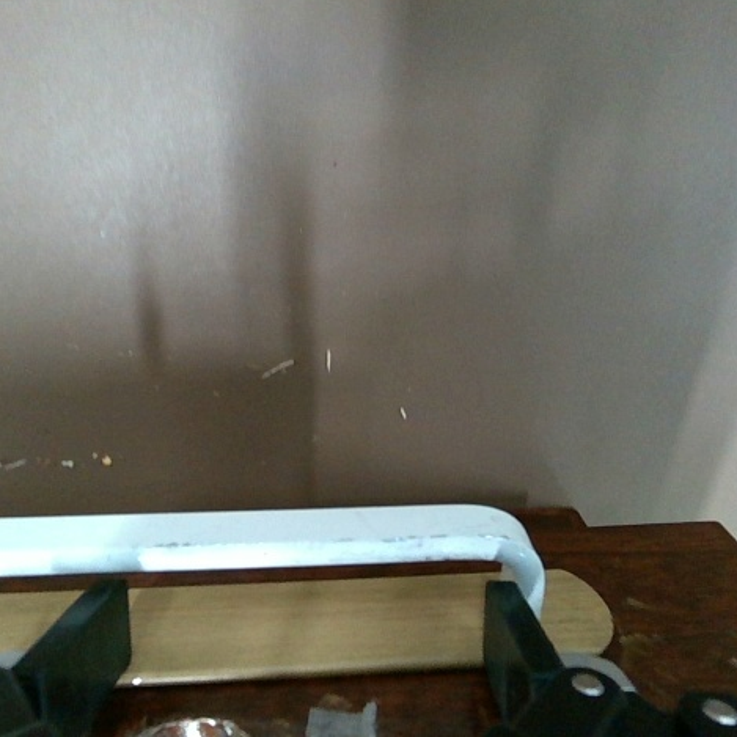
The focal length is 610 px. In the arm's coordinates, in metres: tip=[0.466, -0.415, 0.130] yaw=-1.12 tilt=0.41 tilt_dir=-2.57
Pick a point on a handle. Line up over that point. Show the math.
Handle: at (13, 547)
Where the gripper would land: (305, 363)
Gap right in the picture: about -0.070 m
Gap up in the picture: about 0.026 m, ignoring height (the point only appears below the landing spot because of the viewpoint)
Picture right, in the arm's axes = (cos(yaw), sin(yaw)) = (cos(-1.12), sin(-1.12)) = (0.436, -0.900)
Picture up, in the arm's axes = (-sin(yaw), cos(yaw)) = (0.900, 0.436)
Move = gap right * picture right + gap up * picture up = -0.070 * (0.436, -0.900) + 0.026 * (0.900, 0.436) = (-0.007, 0.074) m
Goal = tip + move = (0.466, -0.415) + (-0.007, 0.074) = (0.459, -0.341) m
Distance to move = sqrt((-0.007)^2 + 0.074^2) = 0.074 m
Already lined up (within 0.02 m)? 0.074 >= 0.02, so no
